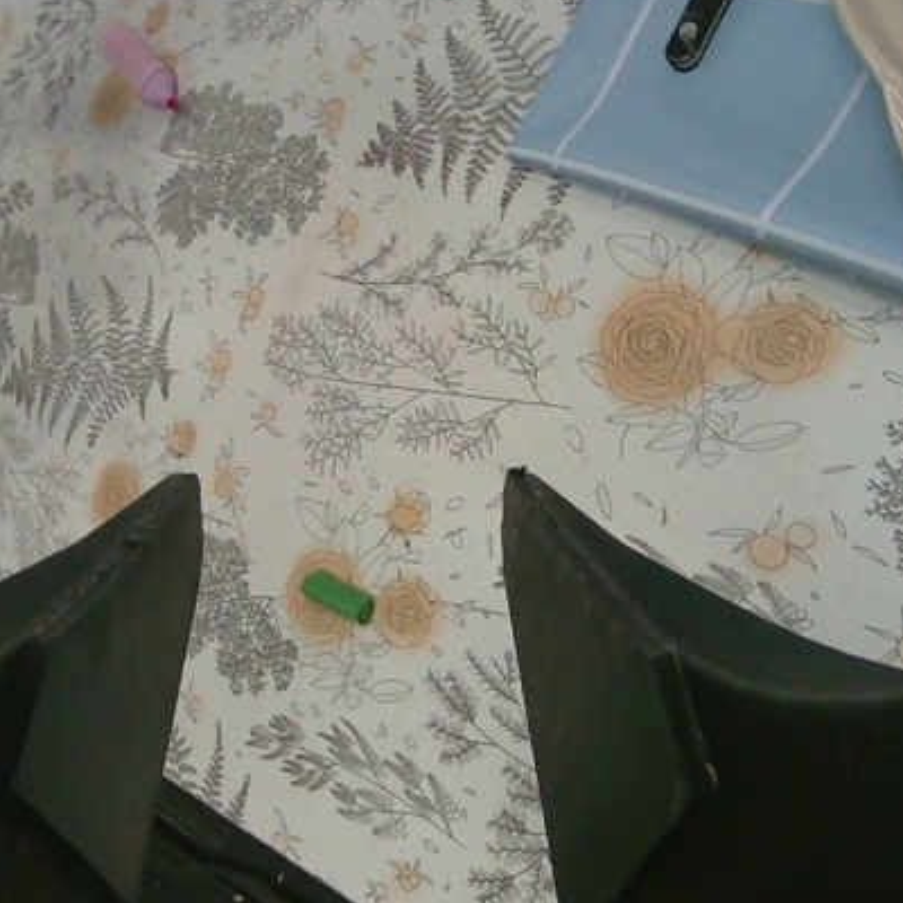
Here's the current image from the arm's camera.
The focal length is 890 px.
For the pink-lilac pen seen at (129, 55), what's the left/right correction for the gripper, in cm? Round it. Left: 13cm
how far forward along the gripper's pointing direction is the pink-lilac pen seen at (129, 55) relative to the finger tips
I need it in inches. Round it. 15in
